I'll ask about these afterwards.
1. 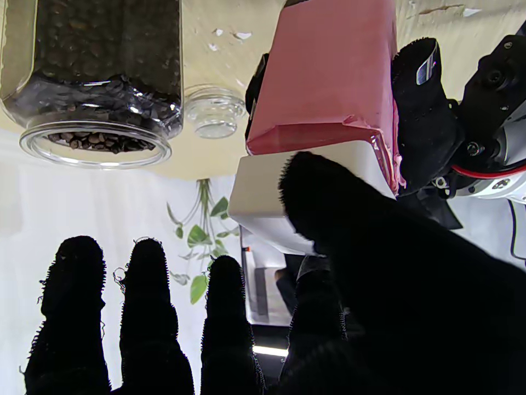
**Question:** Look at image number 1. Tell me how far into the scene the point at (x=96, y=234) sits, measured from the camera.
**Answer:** 58.1 cm

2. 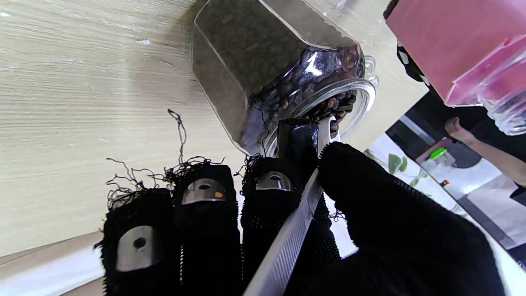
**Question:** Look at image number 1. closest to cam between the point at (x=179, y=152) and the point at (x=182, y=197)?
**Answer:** The point at (x=179, y=152)

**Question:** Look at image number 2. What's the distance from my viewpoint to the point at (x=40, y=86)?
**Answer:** 17.7 cm

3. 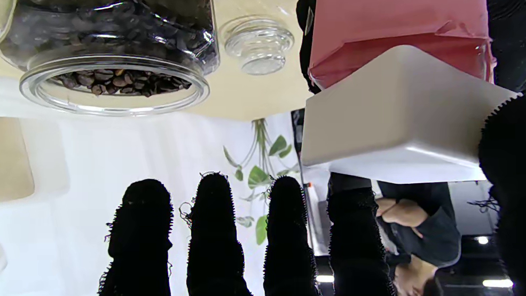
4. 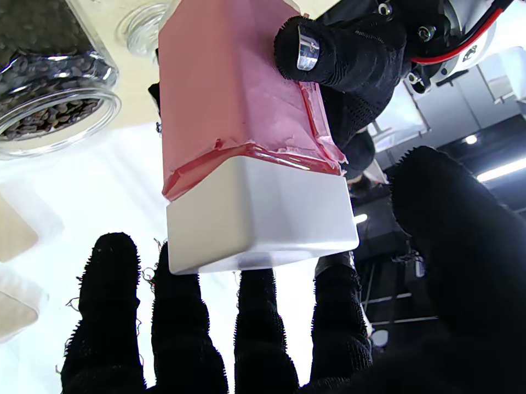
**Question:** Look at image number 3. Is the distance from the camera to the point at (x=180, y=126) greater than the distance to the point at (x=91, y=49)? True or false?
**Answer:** True

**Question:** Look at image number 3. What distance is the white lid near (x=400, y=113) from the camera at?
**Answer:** 7.0 cm

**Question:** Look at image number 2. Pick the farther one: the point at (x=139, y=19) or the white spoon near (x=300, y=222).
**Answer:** The point at (x=139, y=19)

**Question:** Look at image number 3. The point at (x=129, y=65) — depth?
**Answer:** 14.8 cm

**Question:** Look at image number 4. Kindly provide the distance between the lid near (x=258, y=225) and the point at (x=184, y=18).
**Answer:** 10.2 cm

